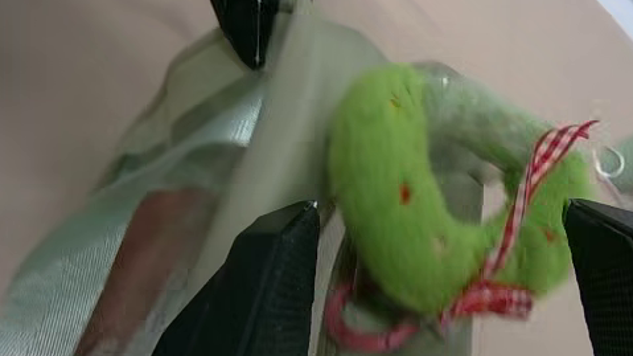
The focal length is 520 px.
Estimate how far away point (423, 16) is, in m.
0.432
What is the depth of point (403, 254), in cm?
11.1
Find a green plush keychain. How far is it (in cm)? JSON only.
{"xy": [447, 267], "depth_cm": 11.2}
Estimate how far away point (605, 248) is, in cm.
8.6
